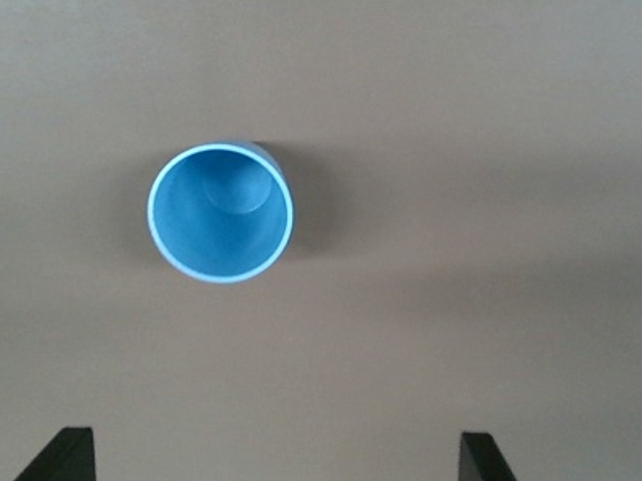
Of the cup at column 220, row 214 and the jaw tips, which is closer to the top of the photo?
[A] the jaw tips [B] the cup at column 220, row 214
B
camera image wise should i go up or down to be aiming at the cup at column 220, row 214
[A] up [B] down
A
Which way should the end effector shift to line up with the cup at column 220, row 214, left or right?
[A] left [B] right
A
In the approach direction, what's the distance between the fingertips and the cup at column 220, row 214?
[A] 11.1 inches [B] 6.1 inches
A
